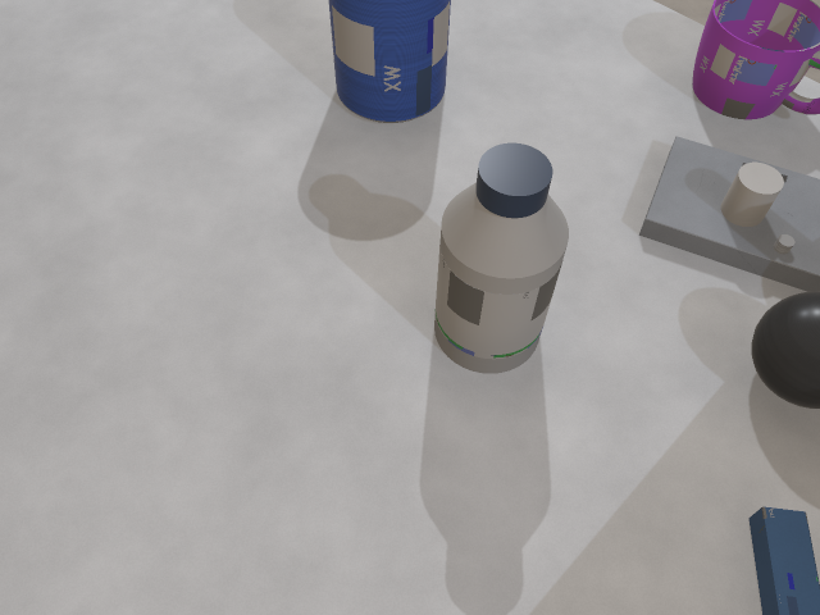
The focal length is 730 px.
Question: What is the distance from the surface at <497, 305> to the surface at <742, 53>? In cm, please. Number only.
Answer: 25.7

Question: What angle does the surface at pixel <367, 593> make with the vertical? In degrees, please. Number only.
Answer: 90

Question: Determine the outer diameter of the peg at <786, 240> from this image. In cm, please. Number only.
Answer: 0.9

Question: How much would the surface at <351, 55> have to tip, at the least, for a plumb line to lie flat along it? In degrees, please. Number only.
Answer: 0

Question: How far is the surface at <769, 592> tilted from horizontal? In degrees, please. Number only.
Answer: 89

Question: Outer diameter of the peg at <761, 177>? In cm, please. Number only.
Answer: 2.4

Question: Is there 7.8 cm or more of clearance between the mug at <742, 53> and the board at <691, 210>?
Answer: nope

